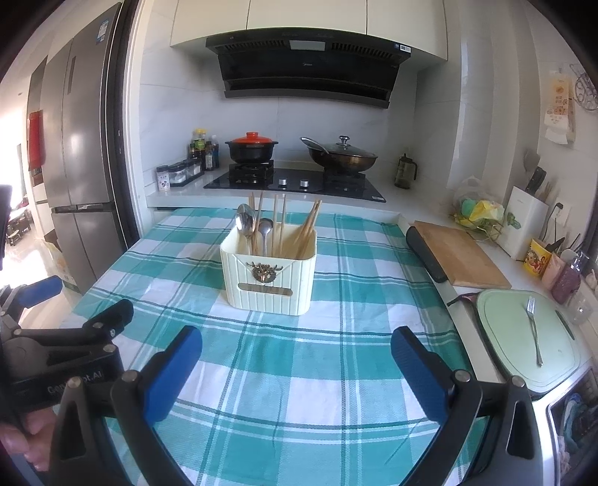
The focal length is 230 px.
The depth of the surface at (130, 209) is 0.769m.
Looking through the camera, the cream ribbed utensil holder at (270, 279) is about 0.374m away.
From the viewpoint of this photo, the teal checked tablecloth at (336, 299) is 0.460m away.
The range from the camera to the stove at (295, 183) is 0.956m.
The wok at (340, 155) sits 0.843m from the camera.
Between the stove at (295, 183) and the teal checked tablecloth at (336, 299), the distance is 0.647m.
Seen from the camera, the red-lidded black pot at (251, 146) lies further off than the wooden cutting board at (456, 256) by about 0.422m.
